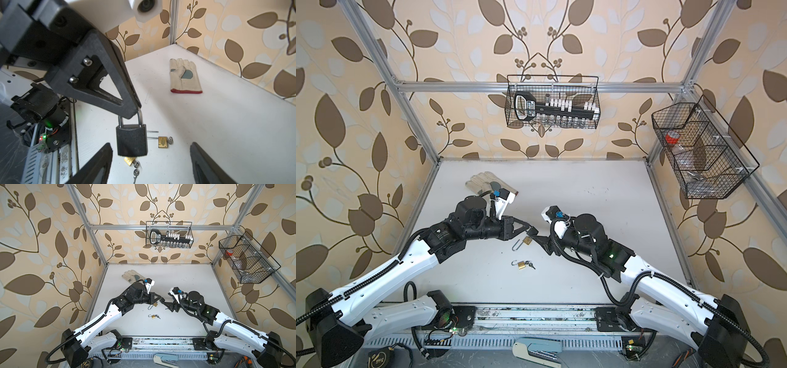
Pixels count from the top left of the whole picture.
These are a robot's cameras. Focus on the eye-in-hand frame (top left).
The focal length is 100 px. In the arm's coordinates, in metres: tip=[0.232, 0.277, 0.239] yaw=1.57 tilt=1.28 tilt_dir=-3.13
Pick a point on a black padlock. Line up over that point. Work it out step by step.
Black padlock: at (131, 139)
Spot straight below the gripper: (151, 153)
Offset right in the picture ~ -0.020 m
Offset up in the picture ~ 0.009 m
Picture right, in the arm's axes = (cos(yaw), sin(yaw)) = (cos(1.57), sin(1.57)) = (0.001, 1.000)
Picture up, in the arm's axes = (-sin(yaw), cos(yaw)) = (-1.000, 0.001)
Move = offset right * picture right + offset up * picture up = -0.020 * (0.001, 1.000) + 0.009 * (-1.000, 0.001) = (-0.009, -0.020) m
Target = tip + move = (0.232, 0.277) + (-0.009, -0.020) = (0.223, 0.257) m
Length of the move = sqrt((-0.009)**2 + (-0.020)**2) = 0.022 m
Lined up already (within 0.02 m)? 0.022 >= 0.02, so no
